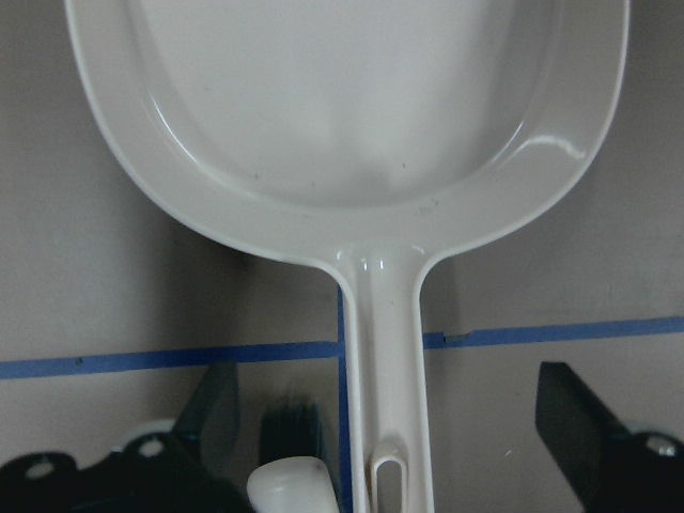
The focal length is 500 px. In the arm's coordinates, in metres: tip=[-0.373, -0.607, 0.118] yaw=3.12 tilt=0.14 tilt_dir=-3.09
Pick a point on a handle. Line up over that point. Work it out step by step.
Handle: pixel (386, 371)
Where the gripper would land: (369, 336)
Error right in the image ≈ 0.006 m
Error up in the image ≈ -0.015 m
Image right, in the arm's axes = (cos(yaw), sin(yaw)) = (cos(3.12), sin(3.12)) = (-1.000, 0.022)
Image up, in the arm's axes = (-sin(yaw), cos(yaw)) = (-0.022, -1.000)
Move = error right × image right + error up × image up = 0.006 × (-1.000, 0.022) + (-0.015) × (-0.022, -1.000) = (-0.006, 0.015) m
Goal = tip + move = (-0.373, -0.607) + (-0.006, 0.015) = (-0.379, -0.592) m
Length of the move = √((-0.006)² + 0.015²) = 0.016 m
Already lined up (within 0.02 m)? 0.016 < 0.02, so yes
